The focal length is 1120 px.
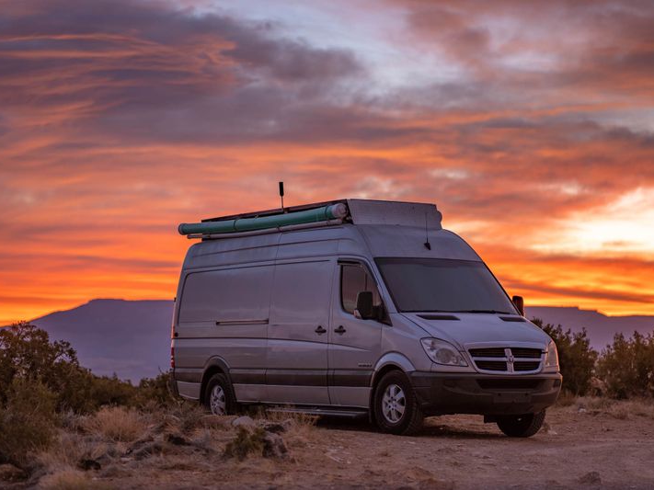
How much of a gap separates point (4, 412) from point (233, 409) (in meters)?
6.02

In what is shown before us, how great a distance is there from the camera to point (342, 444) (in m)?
13.3

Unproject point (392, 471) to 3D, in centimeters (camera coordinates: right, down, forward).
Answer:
(66, 229, 1132)

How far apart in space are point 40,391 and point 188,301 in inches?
228

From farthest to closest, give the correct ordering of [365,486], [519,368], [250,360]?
[250,360], [519,368], [365,486]

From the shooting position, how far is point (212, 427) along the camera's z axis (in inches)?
559

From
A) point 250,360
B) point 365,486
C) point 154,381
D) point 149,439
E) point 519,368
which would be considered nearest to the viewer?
point 365,486

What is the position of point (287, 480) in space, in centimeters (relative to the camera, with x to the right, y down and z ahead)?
(-37, 223, 1060)

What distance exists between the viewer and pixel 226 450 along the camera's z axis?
11.7 m

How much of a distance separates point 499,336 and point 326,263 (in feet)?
9.69

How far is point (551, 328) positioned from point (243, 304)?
9004 mm

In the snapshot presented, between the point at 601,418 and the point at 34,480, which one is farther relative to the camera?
the point at 601,418

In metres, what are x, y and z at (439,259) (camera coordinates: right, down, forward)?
(1.61, 0.21, 16.03)

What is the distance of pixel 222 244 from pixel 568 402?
7.52 m

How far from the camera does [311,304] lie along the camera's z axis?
1641 cm

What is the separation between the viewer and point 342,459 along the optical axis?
1209 centimetres

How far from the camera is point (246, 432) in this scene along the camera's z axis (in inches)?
469

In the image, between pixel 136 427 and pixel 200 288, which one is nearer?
pixel 136 427

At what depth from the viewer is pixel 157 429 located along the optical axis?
12949mm

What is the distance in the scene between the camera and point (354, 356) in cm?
1543

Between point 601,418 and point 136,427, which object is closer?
point 136,427

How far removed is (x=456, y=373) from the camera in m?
14.3

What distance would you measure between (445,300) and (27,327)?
8.33m
